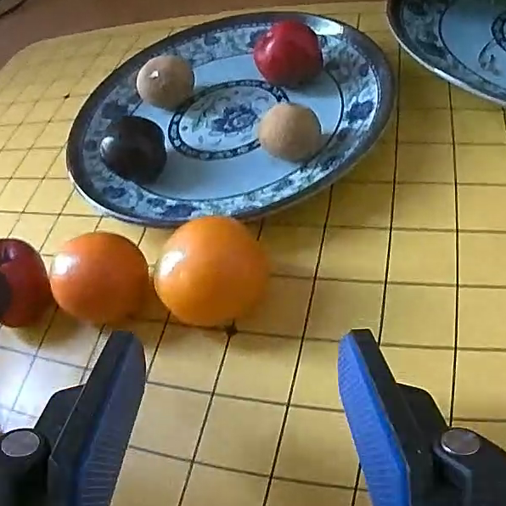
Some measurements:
Question: For an observer opposite the camera and looking at it, does the apple located at 9,256 appear to the right of the larger orange located at 211,265?
Options: no | yes
Answer: yes

Question: Project the centers of the apple located at 9,256 and the brown ball located at 287,131 onto the image's horizontal axis. Which end of the resulting interval, right or left, comes from the brown ball located at 287,131?
Options: right | left
Answer: right

Question: If I drag the larger orange located at 211,265 straight away from the brown ball located at 287,131, which way does it move in the image, left or right?
Options: right | left
Answer: left

